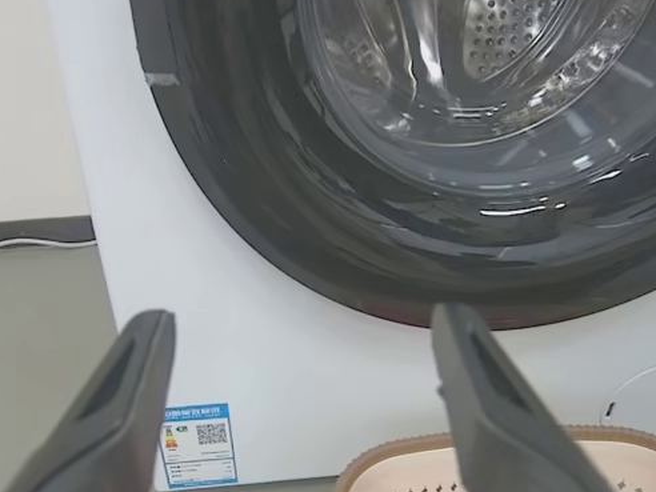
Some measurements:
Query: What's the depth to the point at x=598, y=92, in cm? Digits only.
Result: 46.7
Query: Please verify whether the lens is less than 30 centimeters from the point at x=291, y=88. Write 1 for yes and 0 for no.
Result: 0
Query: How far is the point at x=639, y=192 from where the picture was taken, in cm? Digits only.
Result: 47.6
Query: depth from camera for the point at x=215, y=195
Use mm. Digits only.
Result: 431
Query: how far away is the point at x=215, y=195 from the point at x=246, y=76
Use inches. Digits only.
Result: 3.2
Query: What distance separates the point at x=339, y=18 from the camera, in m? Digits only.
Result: 0.416
